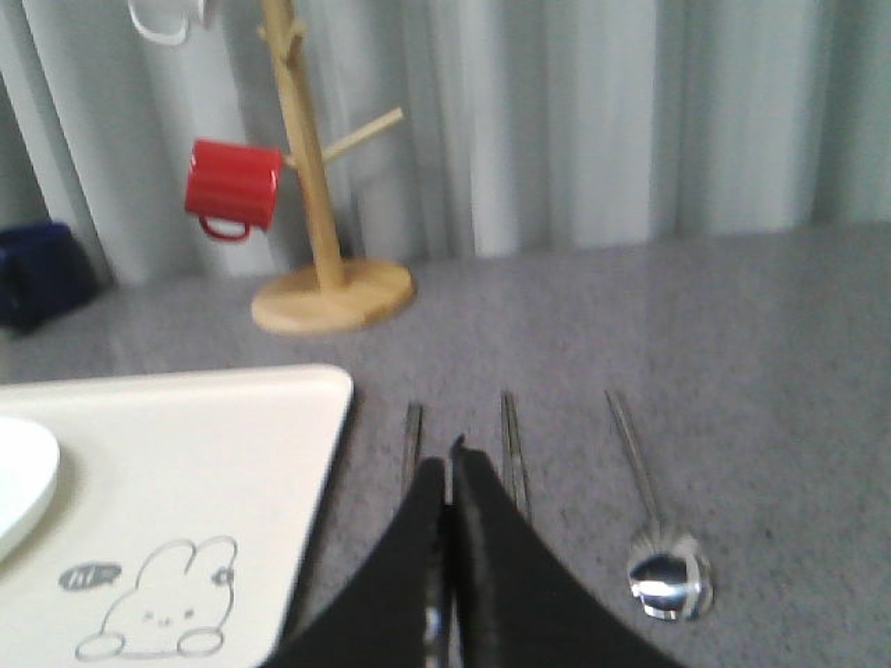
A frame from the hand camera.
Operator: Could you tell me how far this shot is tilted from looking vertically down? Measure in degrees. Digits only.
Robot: 62
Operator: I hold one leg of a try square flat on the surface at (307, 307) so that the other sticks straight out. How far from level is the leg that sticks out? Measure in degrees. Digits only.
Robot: 89
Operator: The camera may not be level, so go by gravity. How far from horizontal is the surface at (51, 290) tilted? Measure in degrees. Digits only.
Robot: 89
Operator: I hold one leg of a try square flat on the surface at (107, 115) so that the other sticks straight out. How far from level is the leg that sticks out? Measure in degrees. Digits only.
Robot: 2
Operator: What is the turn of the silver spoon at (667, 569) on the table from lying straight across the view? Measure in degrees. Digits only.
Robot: 82
